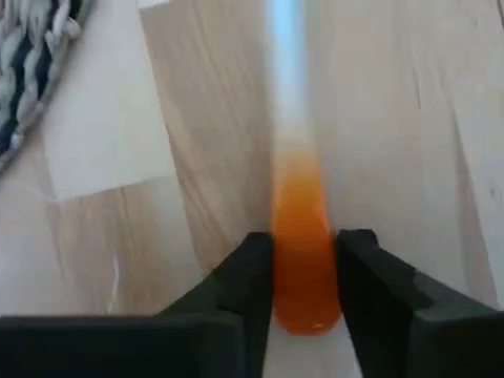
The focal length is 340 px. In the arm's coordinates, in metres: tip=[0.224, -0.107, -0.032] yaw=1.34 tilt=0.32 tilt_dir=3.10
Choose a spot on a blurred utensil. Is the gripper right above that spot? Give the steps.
Blurred utensil: pixel (303, 261)
Going straight down, the gripper lands at: (300, 246)
Gap right in the image ≈ 0.001 m
Gap up in the image ≈ -0.001 m
Image right, in the arm's axes = (cos(yaw), sin(yaw)) = (cos(1.34), sin(1.34)) = (0.229, 0.973)
Image up, in the arm's axes = (-sin(yaw), cos(yaw)) = (-0.973, 0.229)
Move = gap right × image right + gap up × image up = 0.001 × (0.229, 0.973) + (-0.001) × (-0.973, 0.229) = (0.001, 0.001) m
Goal = tip + move = (0.224, -0.107) + (0.001, 0.001) = (0.225, -0.106) m
Length of the move = √(0.001² + 0.001²) = 0.001 m
Lined up (within 0.02 m)? 0.001 < 0.02, so yes
